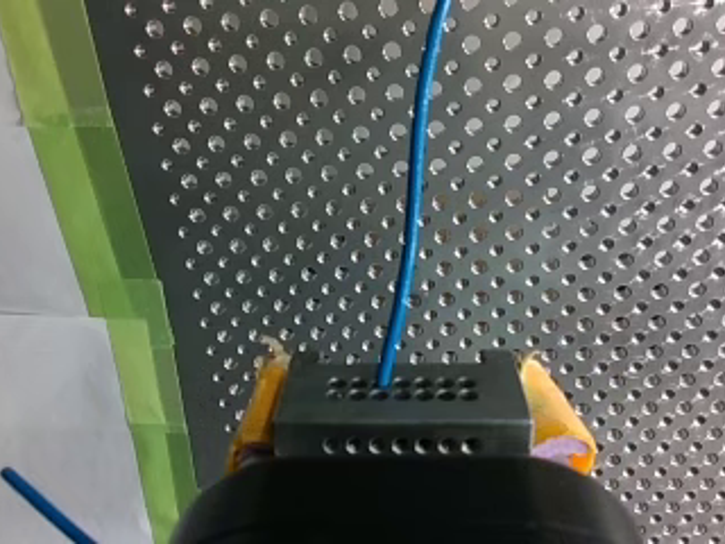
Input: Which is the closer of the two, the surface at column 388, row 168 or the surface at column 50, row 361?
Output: The surface at column 388, row 168
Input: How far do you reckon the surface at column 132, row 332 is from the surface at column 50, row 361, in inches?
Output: Approx. 2.6 in
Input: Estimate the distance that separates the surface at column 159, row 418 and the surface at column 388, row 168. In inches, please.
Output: Approx. 9.2 in
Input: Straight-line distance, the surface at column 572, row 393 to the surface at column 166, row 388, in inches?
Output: Approx. 10.3 in
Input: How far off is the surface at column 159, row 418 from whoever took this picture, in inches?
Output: Approx. 18.3 in
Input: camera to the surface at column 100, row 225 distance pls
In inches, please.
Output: Approx. 16.1 in
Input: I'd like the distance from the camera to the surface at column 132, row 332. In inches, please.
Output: Approx. 17.2 in
